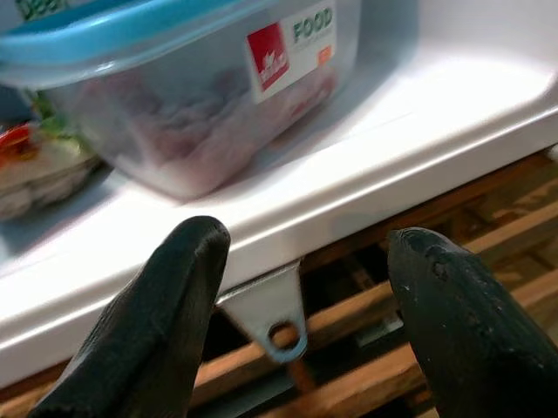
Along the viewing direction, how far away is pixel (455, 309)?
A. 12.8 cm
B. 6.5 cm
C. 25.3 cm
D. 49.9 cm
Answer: B. 6.5 cm
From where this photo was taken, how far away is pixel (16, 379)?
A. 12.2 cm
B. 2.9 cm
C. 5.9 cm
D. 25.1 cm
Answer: A. 12.2 cm
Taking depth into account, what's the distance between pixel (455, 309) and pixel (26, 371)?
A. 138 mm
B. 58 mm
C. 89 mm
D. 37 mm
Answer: A. 138 mm
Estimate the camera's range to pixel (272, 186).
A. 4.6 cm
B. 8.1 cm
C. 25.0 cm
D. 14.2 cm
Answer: D. 14.2 cm
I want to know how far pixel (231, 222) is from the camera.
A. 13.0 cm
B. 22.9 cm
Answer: A. 13.0 cm
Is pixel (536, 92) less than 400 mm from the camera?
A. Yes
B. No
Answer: A. Yes
